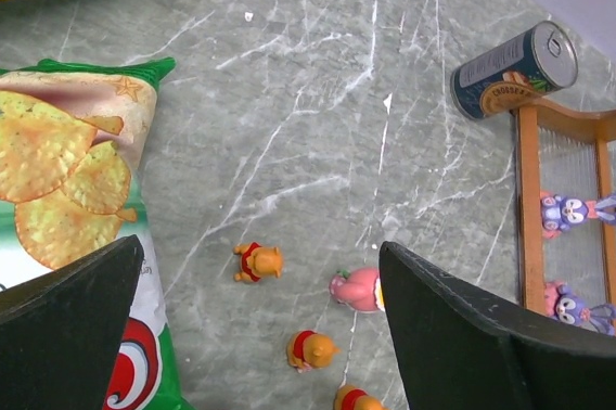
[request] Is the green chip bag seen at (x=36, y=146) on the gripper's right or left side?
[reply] From what I can see, left.
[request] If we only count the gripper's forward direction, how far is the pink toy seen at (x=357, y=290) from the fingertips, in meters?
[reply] Roughly 0.086 m ahead of the tips.
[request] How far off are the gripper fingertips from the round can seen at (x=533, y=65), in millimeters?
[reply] Around 414 mm, I'd say.
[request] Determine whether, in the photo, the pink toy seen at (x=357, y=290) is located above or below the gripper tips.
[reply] The pink toy seen at (x=357, y=290) appears below the gripper tips in the photo.
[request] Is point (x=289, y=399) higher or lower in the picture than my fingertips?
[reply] Point (x=289, y=399) is lower in the picture.
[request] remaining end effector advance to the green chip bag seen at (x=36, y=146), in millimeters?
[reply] Looks like 85 mm.
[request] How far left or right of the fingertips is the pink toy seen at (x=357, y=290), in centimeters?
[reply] That's 7.3 cm to the right.
